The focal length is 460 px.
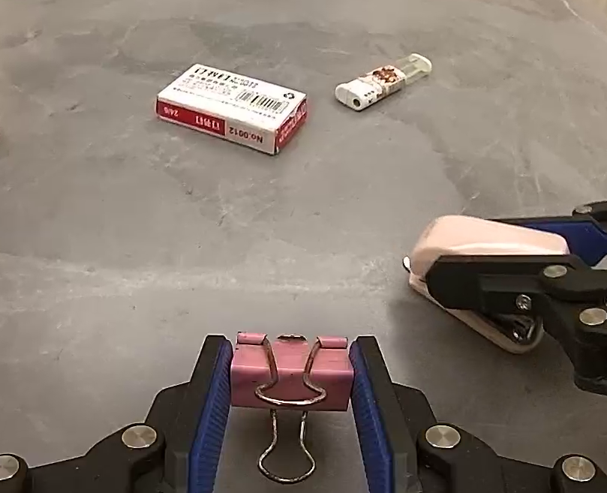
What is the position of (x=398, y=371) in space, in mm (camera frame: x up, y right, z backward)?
(-43, 33, -153)

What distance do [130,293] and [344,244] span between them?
86mm

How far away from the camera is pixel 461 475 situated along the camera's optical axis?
2.70 inches

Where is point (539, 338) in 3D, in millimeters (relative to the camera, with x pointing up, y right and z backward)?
(-36, 91, -160)

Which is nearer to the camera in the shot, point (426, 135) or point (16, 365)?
point (16, 365)

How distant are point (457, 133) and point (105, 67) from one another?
221 millimetres

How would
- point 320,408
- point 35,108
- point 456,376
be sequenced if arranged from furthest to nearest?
point 35,108 → point 456,376 → point 320,408

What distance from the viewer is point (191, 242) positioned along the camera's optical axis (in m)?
0.179

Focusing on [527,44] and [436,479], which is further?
[527,44]

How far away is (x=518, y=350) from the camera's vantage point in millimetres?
158

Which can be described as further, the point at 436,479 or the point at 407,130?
the point at 407,130

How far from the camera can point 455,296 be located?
148 millimetres

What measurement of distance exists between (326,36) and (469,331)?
0.782 feet

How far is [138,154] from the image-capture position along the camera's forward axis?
0.209m

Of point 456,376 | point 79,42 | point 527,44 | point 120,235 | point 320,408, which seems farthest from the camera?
point 527,44

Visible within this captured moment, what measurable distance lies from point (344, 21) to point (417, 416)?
32.5 centimetres

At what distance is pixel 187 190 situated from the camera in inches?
7.77

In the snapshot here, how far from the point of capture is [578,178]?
0.784 ft

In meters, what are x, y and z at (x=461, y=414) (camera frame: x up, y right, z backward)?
(-0.058, 0.054, -0.144)

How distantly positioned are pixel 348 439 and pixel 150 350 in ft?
0.235

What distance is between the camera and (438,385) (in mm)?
151

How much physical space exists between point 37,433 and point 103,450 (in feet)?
0.243

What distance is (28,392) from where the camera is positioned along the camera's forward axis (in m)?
0.130
